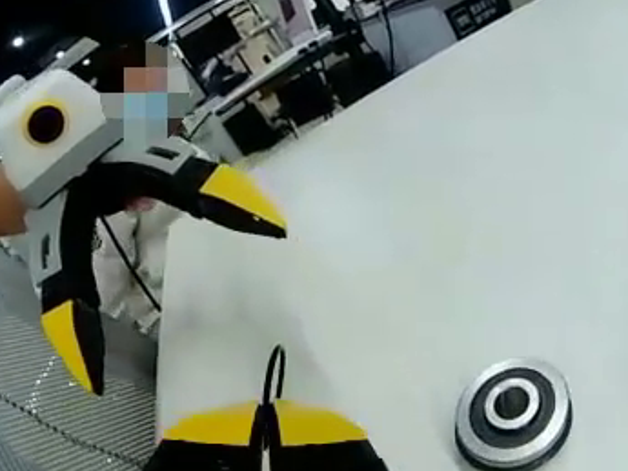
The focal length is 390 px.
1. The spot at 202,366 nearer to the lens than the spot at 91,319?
Nope.
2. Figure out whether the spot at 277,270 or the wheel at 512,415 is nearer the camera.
wheel at 512,415
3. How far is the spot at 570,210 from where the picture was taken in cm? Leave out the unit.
19.0
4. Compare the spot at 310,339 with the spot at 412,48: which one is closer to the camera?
spot at 310,339
